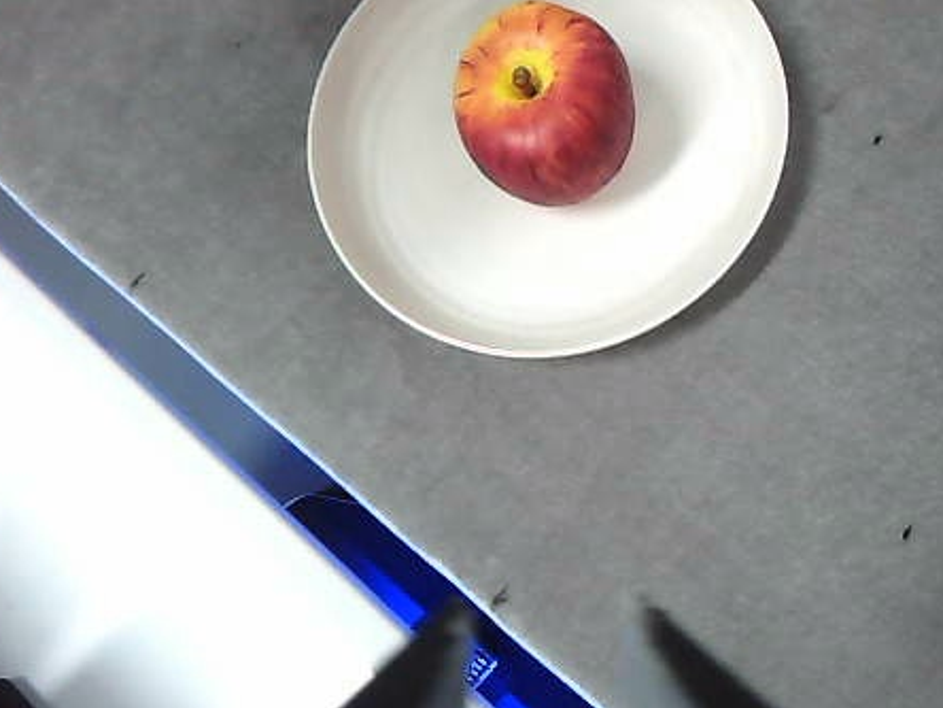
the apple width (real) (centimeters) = 7
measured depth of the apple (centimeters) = 36
